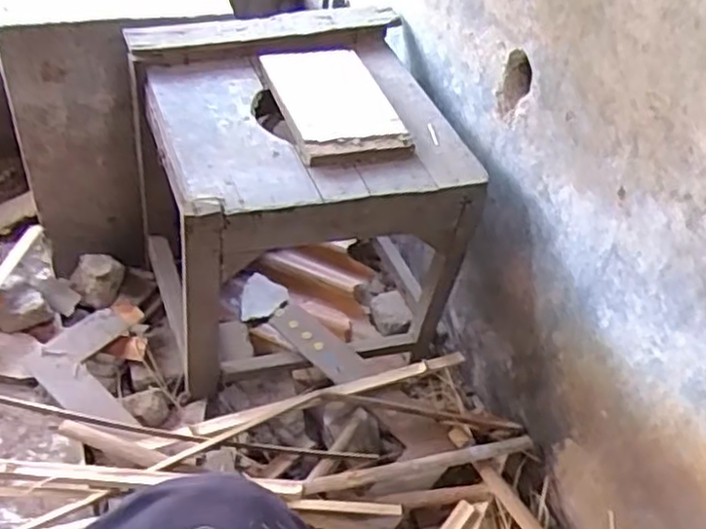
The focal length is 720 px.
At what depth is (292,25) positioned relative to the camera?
1166 mm

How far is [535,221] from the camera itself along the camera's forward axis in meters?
1.009

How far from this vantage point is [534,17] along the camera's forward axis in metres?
0.935

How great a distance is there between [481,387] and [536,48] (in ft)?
1.887

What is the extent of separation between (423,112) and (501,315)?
34.9 cm

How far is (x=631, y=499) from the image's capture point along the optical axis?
3.059ft

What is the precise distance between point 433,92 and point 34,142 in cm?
65.5

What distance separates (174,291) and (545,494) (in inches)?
29.19

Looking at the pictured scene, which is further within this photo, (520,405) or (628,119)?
(520,405)

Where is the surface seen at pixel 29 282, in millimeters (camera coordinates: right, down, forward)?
(-564, 31, 1258)

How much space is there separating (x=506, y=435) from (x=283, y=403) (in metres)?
0.356

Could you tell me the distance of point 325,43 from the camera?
113.4 cm

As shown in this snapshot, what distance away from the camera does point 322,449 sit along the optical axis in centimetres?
104.8

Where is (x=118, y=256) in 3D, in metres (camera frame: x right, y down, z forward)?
(-0.437, -0.014, 1.345)

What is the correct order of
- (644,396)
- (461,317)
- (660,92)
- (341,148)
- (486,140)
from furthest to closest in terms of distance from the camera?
1. (461,317)
2. (486,140)
3. (341,148)
4. (644,396)
5. (660,92)

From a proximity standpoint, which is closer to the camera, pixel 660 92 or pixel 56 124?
pixel 660 92

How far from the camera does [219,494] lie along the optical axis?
1.495 feet

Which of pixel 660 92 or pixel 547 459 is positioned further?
pixel 547 459

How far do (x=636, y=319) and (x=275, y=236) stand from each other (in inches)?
17.88

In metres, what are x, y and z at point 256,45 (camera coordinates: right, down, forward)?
(-0.147, -0.335, 1.112)

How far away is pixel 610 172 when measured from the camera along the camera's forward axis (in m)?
0.849

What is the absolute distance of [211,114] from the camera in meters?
1.010

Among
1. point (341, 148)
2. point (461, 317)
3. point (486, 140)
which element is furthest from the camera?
point (461, 317)
